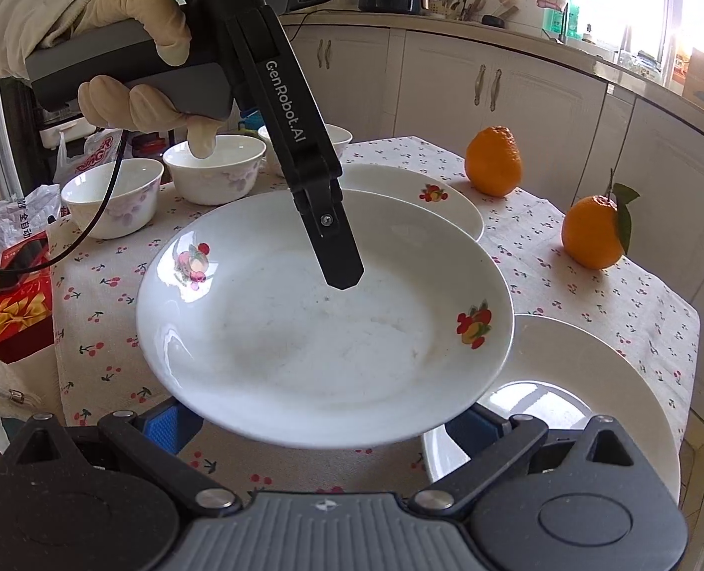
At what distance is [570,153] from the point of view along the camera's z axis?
90.0 centimetres

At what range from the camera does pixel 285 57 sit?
0.118m

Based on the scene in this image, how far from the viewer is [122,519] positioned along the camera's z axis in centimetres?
4.2

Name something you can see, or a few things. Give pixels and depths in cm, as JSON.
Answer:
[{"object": "red box", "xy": [22, 308], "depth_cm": 39.3}]

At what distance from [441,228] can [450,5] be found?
5.718 feet

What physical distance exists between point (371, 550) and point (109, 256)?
13.23 inches

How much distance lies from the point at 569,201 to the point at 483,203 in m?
0.718

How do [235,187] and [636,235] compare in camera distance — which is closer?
[235,187]

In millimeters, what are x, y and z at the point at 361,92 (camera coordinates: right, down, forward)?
(54, -825, 1442)

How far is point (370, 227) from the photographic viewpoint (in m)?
0.207

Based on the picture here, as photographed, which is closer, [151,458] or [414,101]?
[151,458]

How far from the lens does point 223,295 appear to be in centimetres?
16.8

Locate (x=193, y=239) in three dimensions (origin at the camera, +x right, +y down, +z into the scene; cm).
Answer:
(-7.7, -2.3, 17.0)

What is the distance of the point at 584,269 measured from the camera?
1.197 ft

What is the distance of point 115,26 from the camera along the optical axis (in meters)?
0.131

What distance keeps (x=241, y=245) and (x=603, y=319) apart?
32.6 cm

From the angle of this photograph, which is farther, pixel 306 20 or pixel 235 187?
pixel 306 20

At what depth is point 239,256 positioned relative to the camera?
0.603ft
